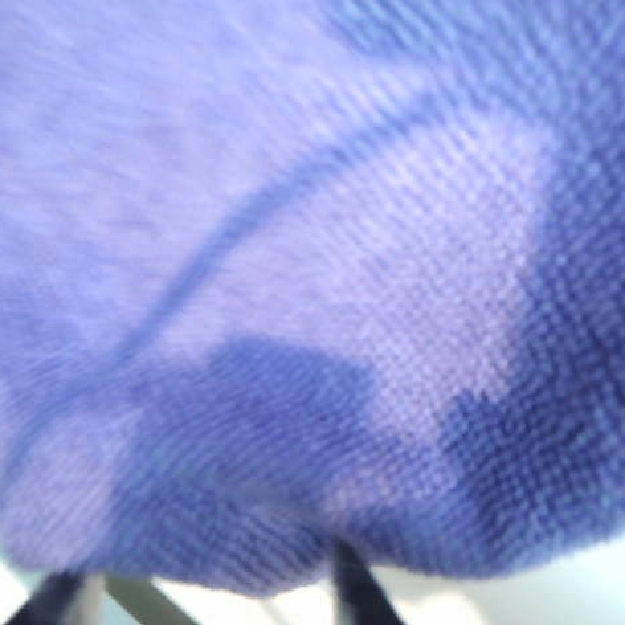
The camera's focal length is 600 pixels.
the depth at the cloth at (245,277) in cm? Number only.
9.7

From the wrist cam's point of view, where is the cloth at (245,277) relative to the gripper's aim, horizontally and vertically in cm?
right by 0.4, up by 3.5

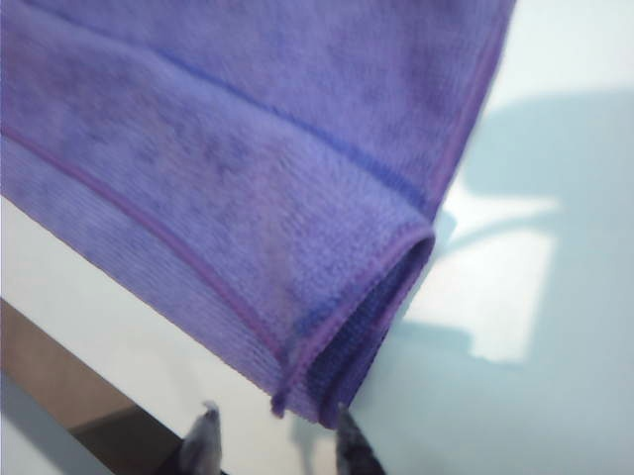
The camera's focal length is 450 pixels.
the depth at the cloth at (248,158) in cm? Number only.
14.6

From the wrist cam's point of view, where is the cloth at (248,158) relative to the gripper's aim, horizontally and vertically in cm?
left by 1.7, up by 2.7

